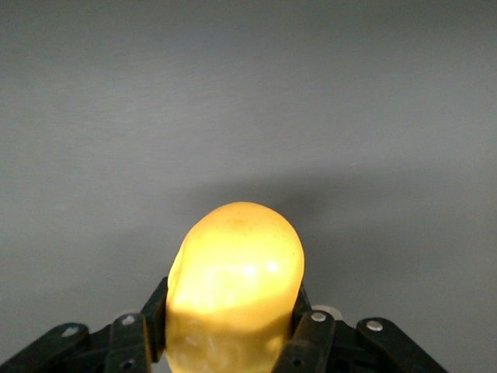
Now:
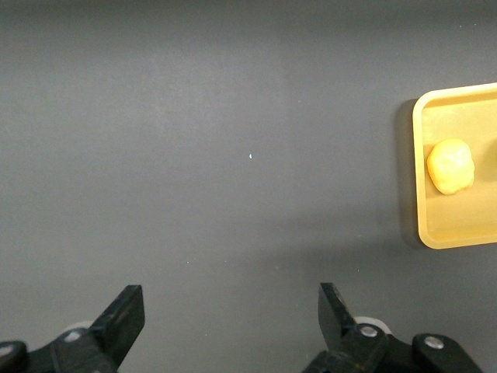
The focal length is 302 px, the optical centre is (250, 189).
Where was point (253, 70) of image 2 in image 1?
[256, 105]
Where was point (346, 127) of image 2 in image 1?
[442, 208]
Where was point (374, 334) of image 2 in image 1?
on the gripper
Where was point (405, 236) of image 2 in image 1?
out of view
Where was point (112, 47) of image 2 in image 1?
out of view
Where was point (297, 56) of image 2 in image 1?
[344, 74]
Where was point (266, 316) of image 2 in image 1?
out of view
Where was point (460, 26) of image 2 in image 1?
out of view
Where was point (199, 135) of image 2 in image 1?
[149, 246]
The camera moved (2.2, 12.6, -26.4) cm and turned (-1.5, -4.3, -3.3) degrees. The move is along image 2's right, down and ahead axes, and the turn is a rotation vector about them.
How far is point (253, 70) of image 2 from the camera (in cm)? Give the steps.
In image 1: (256, 105)
Lens distortion: small
Corrected for the turn = (256, 105) rotated by (1.5, 4.3, 3.3) degrees = (284, 97)
Disparity in x = 284 − 253 = 31 px
Pixels from centre = 284 − 250 = 34 px
Depth = (focal length × move right − pixels from centre × move ahead) / disparity = (302 × 2.2 − 34 × (-26.4)) / 31 = (664.4 − (-897.6)) / 31 = 1562 / 31 = 50.4 cm
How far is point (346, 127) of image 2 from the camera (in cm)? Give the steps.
In image 1: (442, 208)
Lens distortion: small
Corrected for the turn = (442, 208) rotated by (1.5, 4.3, 3.3) degrees = (474, 213)
Disparity in x = 474 − 346 = 128 px
Pixels from centre = 474 − 250 = 224 px
Depth = (focal length × move right − pixels from centre × move ahead) / disparity = (302 × 2.2 − 224 × (-26.4)) / 128 = (664.4 − (-5913.6)) / 128 = 6578 / 128 = 51.4 cm
